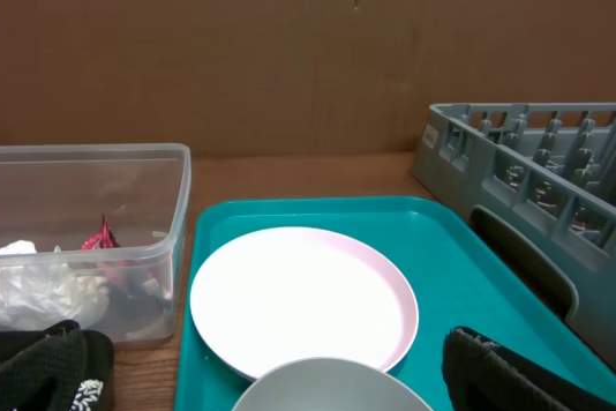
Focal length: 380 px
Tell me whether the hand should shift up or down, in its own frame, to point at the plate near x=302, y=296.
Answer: down
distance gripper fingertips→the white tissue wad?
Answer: roughly 21.6 centimeters
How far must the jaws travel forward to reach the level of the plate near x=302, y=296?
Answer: roughly 19.3 centimeters
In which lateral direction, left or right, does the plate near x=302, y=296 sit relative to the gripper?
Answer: right
